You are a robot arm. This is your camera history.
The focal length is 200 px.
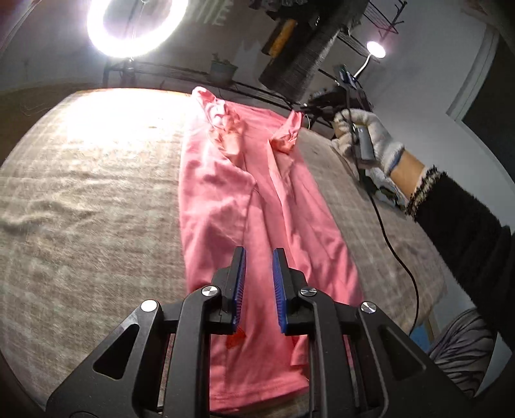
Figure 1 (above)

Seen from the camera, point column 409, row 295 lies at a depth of 10.6 inches.
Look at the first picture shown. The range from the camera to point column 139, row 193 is 7.8 inches.
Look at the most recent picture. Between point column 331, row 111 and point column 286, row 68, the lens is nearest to point column 331, row 111.
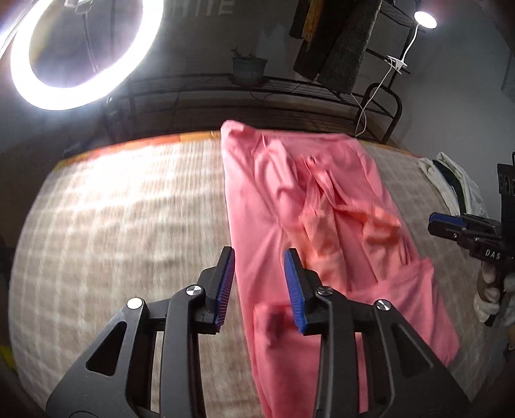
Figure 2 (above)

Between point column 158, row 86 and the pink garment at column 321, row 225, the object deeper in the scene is point column 158, row 86.
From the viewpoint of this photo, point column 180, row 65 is 33.8 inches away.
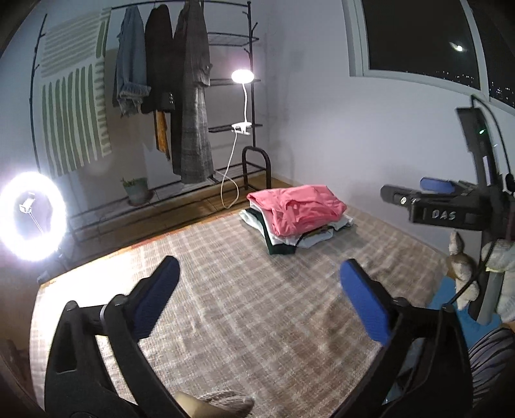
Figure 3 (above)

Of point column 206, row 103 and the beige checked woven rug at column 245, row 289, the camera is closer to the beige checked woven rug at column 245, row 289.
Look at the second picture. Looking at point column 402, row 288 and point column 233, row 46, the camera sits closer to point column 402, row 288.
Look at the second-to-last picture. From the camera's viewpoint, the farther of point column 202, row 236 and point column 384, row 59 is point column 384, row 59.
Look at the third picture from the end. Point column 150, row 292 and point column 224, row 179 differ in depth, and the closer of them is point column 150, row 292.
